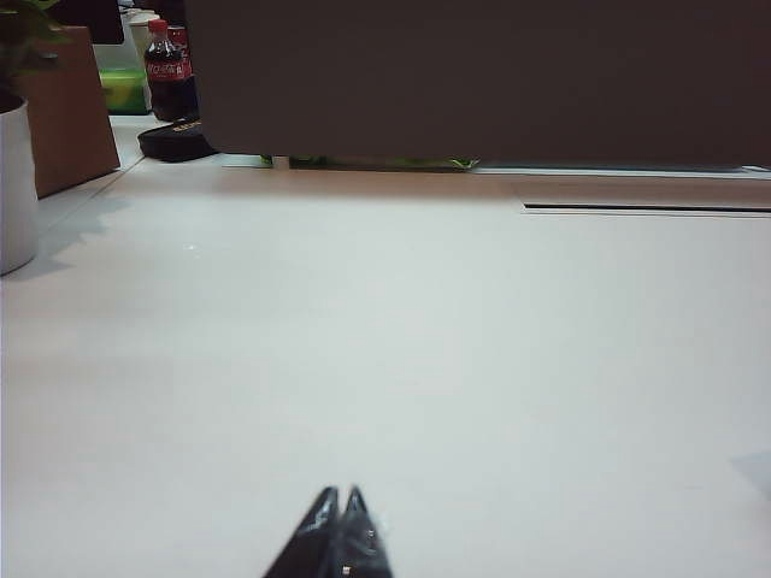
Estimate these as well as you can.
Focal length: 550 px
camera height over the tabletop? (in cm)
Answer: around 23.5 cm
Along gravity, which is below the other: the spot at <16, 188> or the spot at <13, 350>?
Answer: the spot at <13, 350>
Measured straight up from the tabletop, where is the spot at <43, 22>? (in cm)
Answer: around 19.2 cm
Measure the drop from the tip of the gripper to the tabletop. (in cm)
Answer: around 15.4 cm
